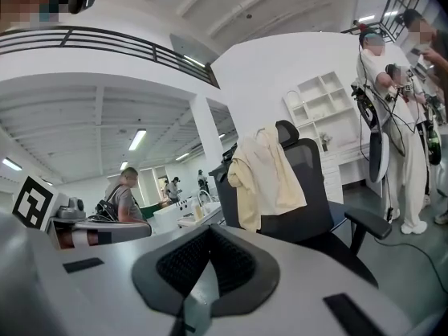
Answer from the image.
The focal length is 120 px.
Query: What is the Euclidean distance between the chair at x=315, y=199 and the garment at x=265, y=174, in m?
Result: 0.314 m
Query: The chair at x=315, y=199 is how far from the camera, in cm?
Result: 50.9 cm
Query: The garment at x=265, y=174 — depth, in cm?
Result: 61.4 cm
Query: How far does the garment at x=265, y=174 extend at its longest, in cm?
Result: 45.8 cm
